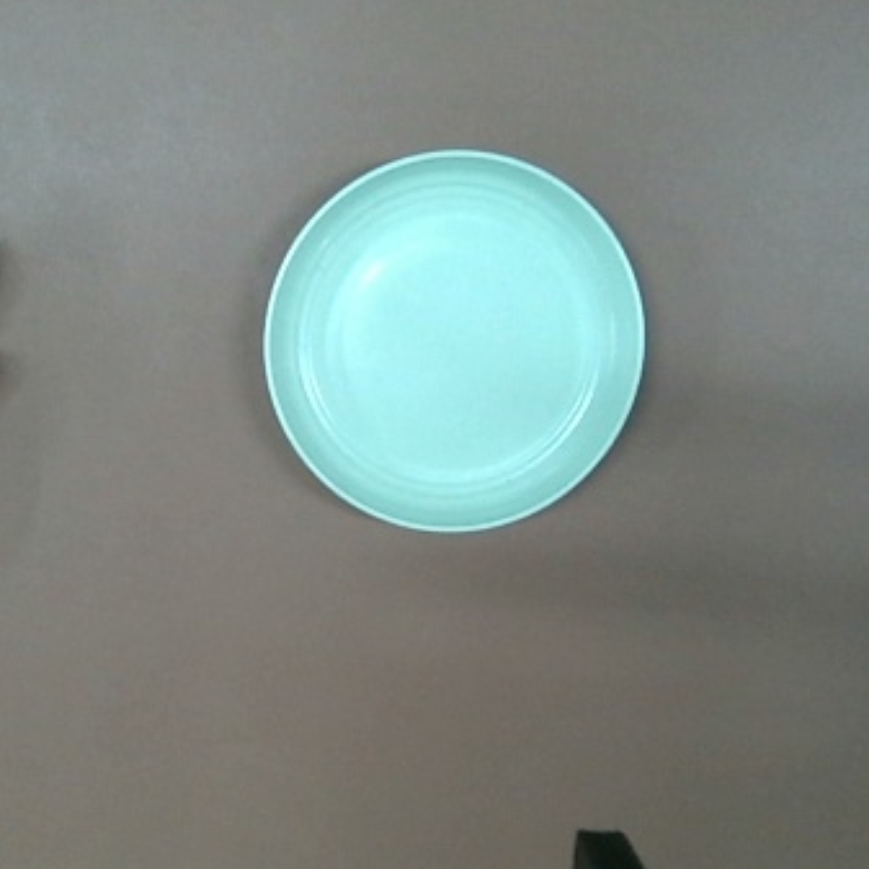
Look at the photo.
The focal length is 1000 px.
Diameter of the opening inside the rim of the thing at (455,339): 0.190 meters
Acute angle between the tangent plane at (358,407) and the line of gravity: 82°
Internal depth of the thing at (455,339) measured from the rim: 0.016 meters
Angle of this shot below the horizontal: 80°
